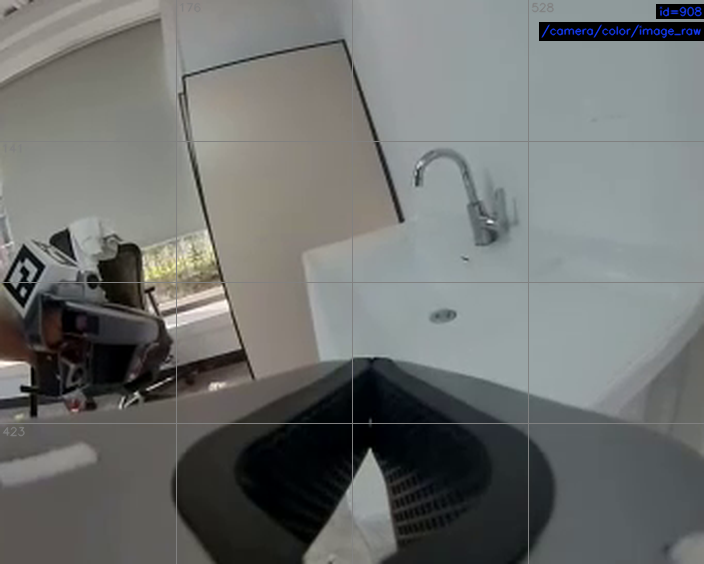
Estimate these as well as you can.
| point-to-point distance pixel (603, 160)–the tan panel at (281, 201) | 131.6cm |
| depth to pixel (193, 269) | 223.2cm |
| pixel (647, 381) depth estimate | 26.0cm |
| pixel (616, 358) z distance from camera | 28.5cm |
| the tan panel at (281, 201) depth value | 144.6cm |
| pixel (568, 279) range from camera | 46.6cm |
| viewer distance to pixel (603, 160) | 38.1cm |
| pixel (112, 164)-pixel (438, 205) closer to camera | pixel (438, 205) |
